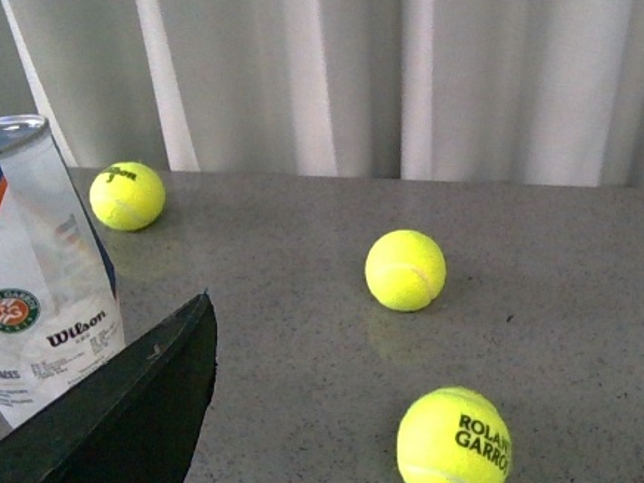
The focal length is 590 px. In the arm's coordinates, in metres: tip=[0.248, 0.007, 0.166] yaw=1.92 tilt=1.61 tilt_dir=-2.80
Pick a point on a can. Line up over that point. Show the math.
Can: pixel (21, 265)
Going straight down, the gripper lands: below the picture
Gap right in the picture ≈ -0.198 m
Gap up in the picture ≈ 0.156 m
Picture right, in the arm's axes = (cos(yaw), sin(yaw)) = (cos(1.92), sin(1.92)) = (-0.342, 0.940)
Picture up, in the arm's axes = (-sin(yaw), cos(yaw)) = (-0.940, -0.342)
Move = gap right · picture right + gap up · picture up = -0.198 · (-0.342, 0.940) + 0.156 · (-0.940, -0.342) = (-0.079, -0.239) m
Goal = tip + move = (0.248, 0.007) + (-0.079, -0.239) = (0.169, -0.232) m
Length of the move = √((-0.079)² + (-0.239)²) = 0.252 m
Lined up before moving (within 0.02 m)? 0.252 ≥ 0.02, so no
